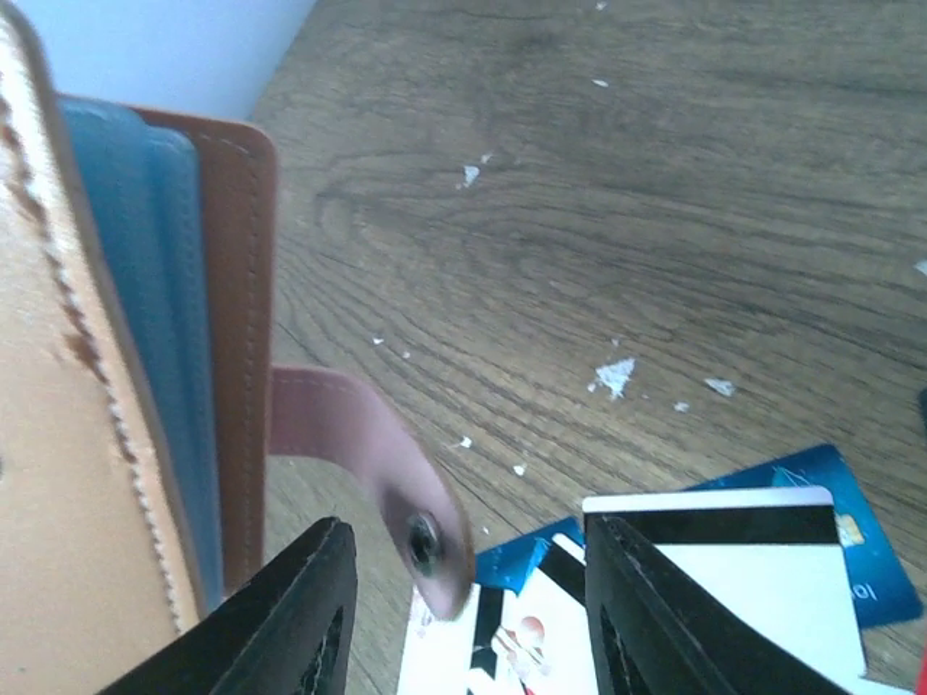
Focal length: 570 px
L/R offset from the fingertips to the card near <887, 600> = 12.2 cm right
forward fingertip travel left to the card near <887, 600> = 4.7 cm
the card near <887, 600> vertical misalignment, end effector frame = 6.5 cm down
